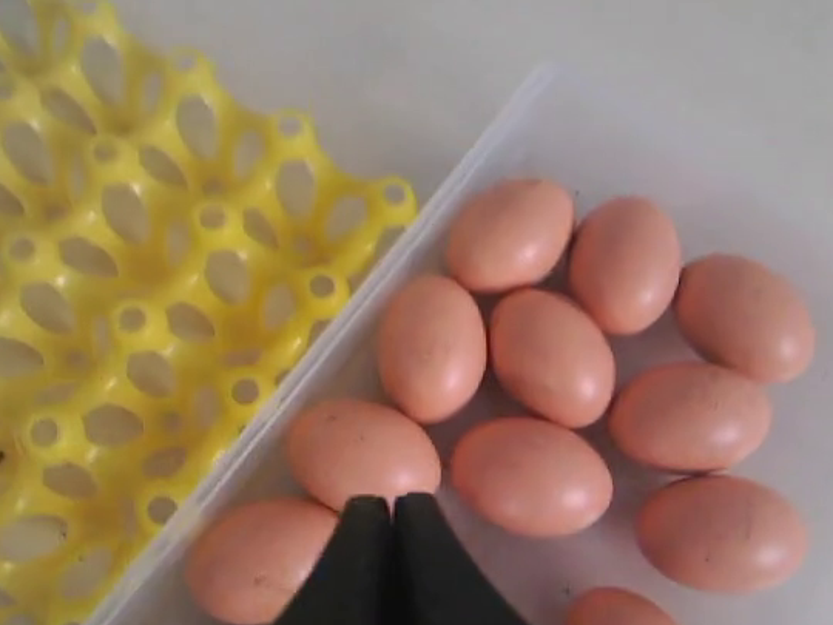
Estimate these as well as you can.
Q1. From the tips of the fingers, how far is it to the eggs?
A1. 168 millimeters.

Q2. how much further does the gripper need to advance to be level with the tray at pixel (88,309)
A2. 175 millimeters.

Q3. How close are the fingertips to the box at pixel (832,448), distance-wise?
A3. 278 millimeters.

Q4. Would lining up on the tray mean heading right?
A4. No.

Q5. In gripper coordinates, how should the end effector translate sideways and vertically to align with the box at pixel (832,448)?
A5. Right: 191 millimeters / down: 82 millimeters.

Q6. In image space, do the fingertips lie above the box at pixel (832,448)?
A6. No.

